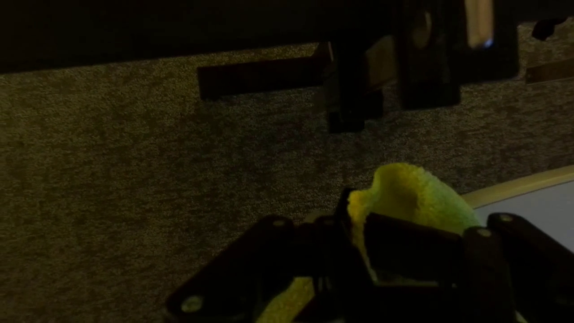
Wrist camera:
Input: What depth would a depth sensor at the camera report for the cloth near (441,201)? Measure in cm. Format: JSON
Output: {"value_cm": 14.3}
Input: Find the difference in distance from the camera, point (168,184) versus point (485,250). Measure in cm. Format: JSON
Output: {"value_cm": 77.3}
Input: How far is point (130,84) from where the picture was taken? Measure in cm. Format: JSON
Output: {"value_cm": 85.1}
Input: Along the viewing direction, how far away is point (252,58)? Measure in cm. Format: JSON
Output: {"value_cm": 85.7}
Input: What distance separates the cloth near (441,201) from point (252,58)? Measure in cm. Format: JSON
Output: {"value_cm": 78.6}
Input: In this picture, how far from the camera is point (271,142)? Measure in cm. Format: JSON
Output: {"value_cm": 88.4}
